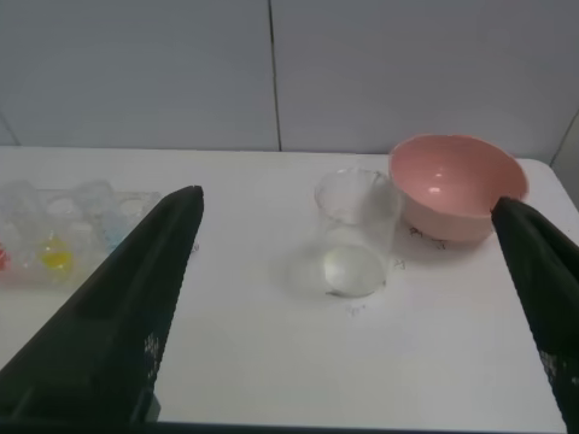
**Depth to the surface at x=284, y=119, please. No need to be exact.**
~54 centimeters

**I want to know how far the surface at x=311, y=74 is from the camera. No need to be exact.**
~49 centimeters

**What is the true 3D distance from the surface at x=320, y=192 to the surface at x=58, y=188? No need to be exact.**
~37 centimeters

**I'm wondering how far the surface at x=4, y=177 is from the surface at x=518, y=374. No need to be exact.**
~66 centimeters

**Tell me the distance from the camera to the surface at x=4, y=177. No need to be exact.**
~55 centimeters

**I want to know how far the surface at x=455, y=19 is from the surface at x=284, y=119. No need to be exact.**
~24 centimeters

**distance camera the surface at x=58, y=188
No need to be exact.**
~53 centimeters

